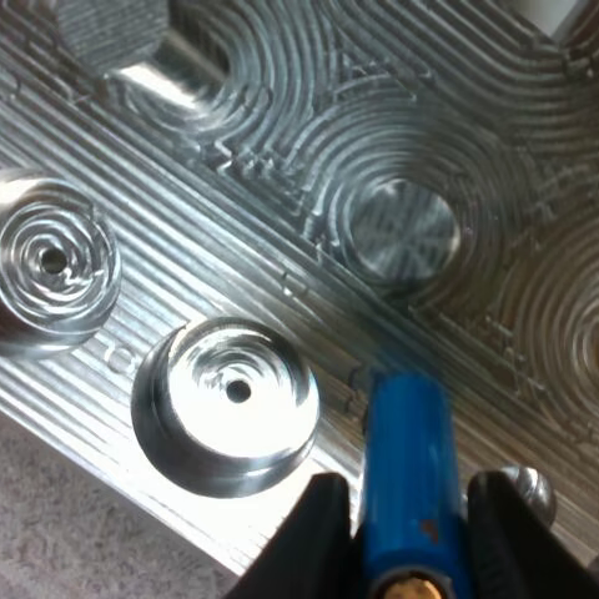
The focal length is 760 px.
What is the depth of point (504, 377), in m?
0.169
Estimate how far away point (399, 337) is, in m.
0.168
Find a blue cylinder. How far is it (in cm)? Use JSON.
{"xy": [414, 527], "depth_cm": 10.3}
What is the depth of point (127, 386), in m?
0.170
